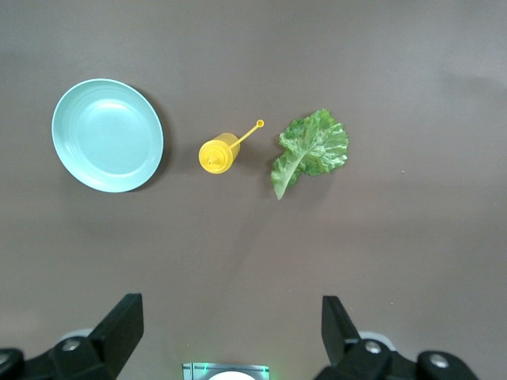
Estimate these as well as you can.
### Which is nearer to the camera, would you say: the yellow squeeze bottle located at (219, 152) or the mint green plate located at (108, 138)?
The yellow squeeze bottle, by the look of it.

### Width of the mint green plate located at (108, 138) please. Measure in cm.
Around 19.6 centimetres across.

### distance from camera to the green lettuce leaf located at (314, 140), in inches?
21.3 inches or so.

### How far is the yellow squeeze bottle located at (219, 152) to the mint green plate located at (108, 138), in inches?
Just about 10.5 inches.

